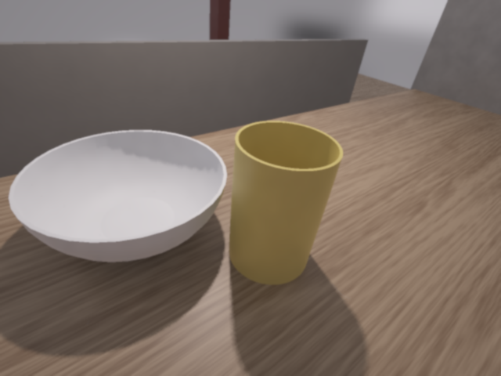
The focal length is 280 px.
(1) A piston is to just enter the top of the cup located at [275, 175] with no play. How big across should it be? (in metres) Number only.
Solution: 0.080
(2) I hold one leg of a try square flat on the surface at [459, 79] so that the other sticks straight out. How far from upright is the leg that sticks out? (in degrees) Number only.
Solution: 90
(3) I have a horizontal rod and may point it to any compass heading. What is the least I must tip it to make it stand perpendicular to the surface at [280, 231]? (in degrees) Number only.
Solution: 1
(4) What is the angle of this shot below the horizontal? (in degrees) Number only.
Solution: 35
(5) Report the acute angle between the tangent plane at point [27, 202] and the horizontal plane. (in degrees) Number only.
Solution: 70
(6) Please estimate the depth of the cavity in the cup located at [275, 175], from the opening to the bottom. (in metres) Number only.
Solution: 0.123
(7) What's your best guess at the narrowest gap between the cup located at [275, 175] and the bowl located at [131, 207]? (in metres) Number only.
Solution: 0.010
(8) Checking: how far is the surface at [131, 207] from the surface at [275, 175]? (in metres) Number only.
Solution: 0.206
